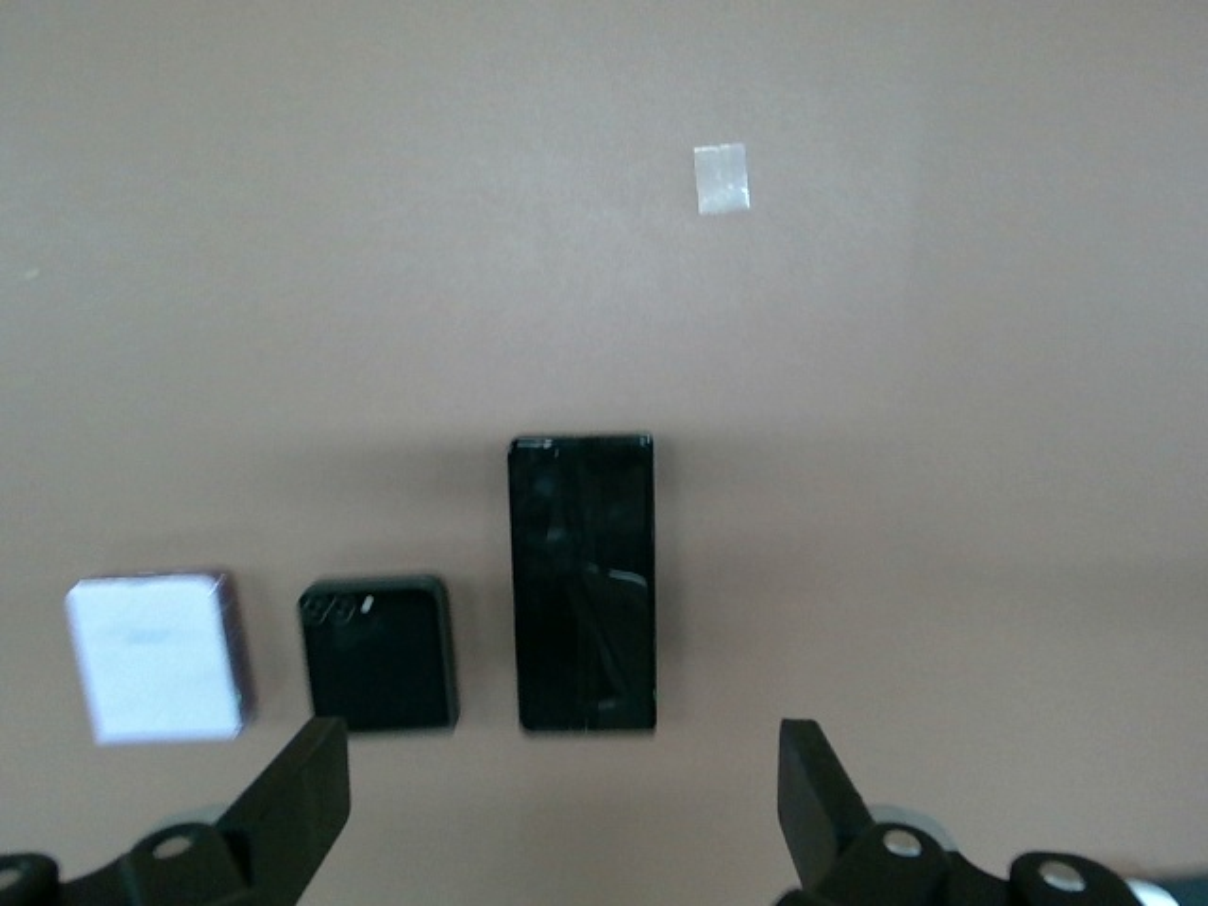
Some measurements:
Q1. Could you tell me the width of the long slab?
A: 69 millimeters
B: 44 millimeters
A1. A

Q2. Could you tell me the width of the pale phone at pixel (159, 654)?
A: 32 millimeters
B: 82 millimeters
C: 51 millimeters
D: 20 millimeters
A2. B

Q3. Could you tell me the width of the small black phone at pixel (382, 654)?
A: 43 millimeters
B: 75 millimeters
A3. B

